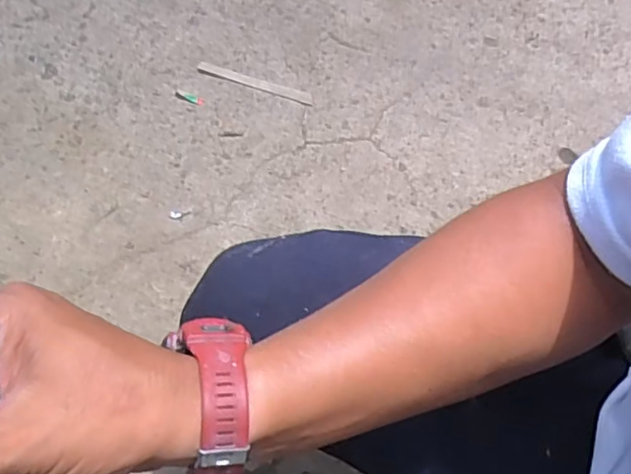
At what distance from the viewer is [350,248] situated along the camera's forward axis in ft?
1.631

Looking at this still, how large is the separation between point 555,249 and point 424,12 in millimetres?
828

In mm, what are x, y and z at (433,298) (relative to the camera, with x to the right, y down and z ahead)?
(58, 31, 294)

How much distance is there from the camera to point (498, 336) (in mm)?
293

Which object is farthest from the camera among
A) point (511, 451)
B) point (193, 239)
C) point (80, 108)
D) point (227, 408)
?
point (80, 108)

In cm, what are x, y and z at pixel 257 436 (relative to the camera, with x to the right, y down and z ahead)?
(-2.6, 8.9, 26.5)

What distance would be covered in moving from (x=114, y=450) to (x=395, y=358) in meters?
0.131

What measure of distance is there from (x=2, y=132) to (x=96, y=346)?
81.2 cm

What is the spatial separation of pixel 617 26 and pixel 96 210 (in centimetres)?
91.4

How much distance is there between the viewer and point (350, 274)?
1.533ft

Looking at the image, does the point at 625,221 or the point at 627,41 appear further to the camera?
the point at 627,41

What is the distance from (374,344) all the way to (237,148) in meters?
0.668

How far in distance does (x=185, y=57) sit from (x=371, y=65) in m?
0.305

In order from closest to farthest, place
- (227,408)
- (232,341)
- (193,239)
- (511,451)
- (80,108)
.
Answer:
(227,408) → (232,341) → (511,451) → (193,239) → (80,108)

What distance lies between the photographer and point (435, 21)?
3.324ft

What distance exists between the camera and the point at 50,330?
0.246 m

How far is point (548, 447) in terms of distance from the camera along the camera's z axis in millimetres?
421

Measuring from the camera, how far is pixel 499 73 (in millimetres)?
974

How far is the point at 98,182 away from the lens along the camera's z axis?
0.890 meters

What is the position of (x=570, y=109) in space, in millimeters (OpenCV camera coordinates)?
(405, -202, 947)

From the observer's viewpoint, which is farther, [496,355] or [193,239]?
[193,239]

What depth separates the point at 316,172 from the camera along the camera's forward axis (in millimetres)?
896

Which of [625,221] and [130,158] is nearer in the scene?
[625,221]
